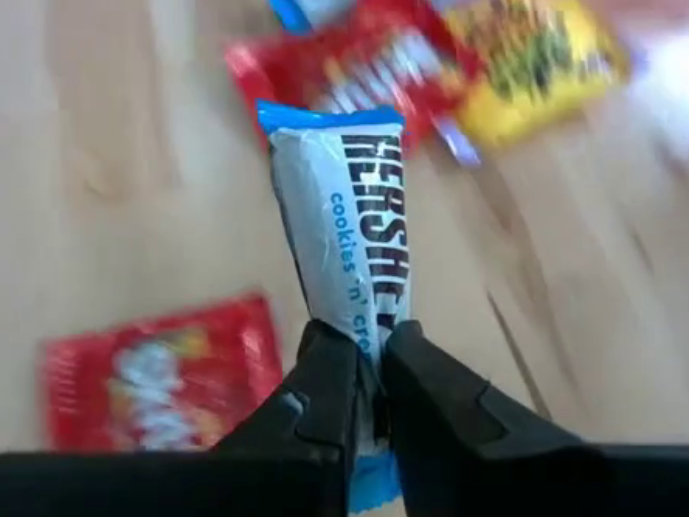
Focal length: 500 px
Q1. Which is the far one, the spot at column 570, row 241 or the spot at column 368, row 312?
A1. The spot at column 570, row 241

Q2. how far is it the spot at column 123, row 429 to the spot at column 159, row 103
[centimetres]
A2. 12.2 cm

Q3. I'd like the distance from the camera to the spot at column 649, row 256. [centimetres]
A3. 17.3 cm

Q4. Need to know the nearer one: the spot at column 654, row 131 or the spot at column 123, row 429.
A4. The spot at column 123, row 429

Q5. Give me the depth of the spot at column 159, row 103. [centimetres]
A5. 19.4 cm

